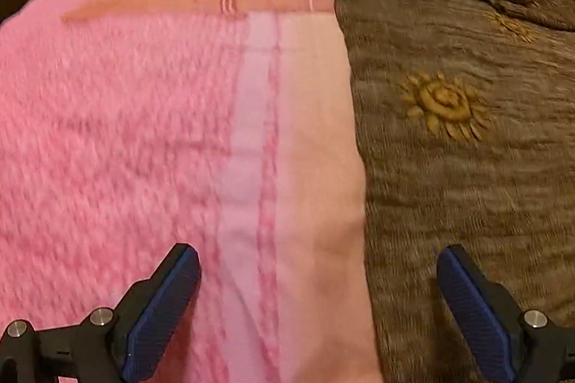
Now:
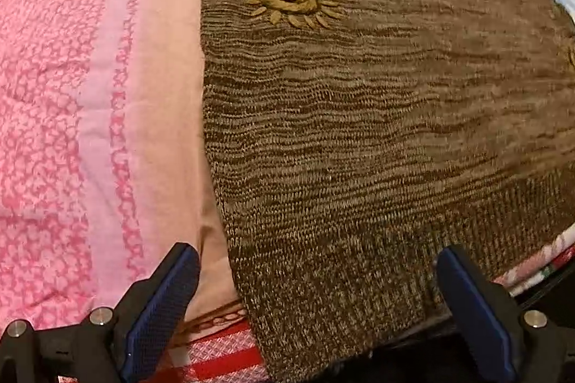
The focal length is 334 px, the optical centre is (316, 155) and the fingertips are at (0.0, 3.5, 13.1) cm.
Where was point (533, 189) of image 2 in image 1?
out of view
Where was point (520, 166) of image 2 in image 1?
out of view
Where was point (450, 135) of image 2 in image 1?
out of view
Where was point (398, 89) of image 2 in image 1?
[539, 213]
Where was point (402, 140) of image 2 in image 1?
[541, 270]
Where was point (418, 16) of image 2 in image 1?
[553, 125]
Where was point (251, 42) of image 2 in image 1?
[411, 152]
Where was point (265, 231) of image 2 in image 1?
[421, 362]
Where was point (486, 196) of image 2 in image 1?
out of view
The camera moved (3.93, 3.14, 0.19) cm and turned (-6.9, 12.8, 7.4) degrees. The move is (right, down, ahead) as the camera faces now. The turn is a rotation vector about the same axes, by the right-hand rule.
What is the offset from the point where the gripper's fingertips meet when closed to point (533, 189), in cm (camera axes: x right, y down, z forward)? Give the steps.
Same point in image 1: out of view, so can't triangulate
Estimated depth ≈ 15.0 cm
Right of the camera ≈ 11.6 cm
Down from the camera ≈ 1.8 cm
Offset = (right, down, depth) - fingertips = (11.6, 1.8, 15.0) - (0.0, 3.5, 13.1) = (11.6, -1.7, 1.9) cm
Would closing now pinch that exact spot? no
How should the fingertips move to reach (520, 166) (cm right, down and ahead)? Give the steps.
Same point in image 1: out of view, so can't triangulate
Estimated depth ≈ 15.4 cm
Right of the camera ≈ 10.9 cm
Down from the camera ≈ 0.6 cm
Offset = (right, down, depth) - fingertips = (10.9, 0.6, 15.4) - (0.0, 3.5, 13.1) = (10.9, -2.9, 2.3) cm
Would closing now pinch that exact spot? no
